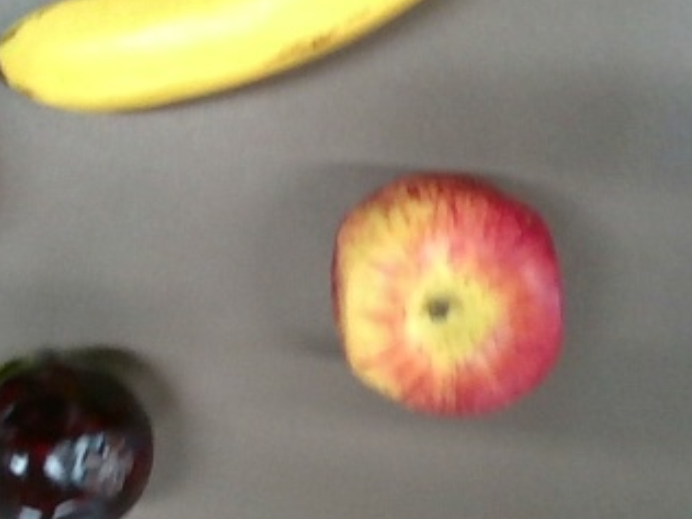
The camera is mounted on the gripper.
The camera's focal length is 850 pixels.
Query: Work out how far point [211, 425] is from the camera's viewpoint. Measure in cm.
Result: About 31.2 cm
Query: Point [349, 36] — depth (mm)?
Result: About 248 mm
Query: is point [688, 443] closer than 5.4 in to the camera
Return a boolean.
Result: False
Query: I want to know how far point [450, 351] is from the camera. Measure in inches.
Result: About 9.3 in
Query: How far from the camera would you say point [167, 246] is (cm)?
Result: About 29.8 cm
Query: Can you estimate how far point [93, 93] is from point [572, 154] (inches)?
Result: About 6.1 in
